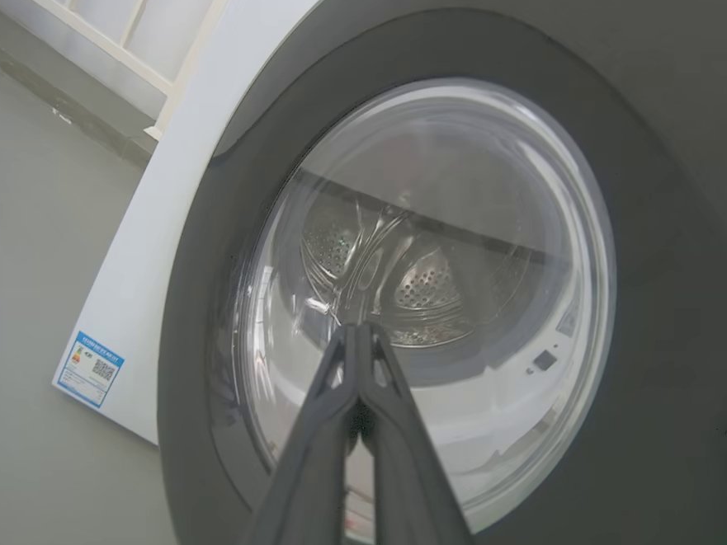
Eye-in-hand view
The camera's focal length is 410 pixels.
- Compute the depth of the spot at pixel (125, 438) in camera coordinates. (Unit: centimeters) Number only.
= 58.6
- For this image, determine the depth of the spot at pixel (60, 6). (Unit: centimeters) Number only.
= 100.8
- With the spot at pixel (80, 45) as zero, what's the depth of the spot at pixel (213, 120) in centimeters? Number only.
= -68.6
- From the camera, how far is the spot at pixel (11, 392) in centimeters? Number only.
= 53.8
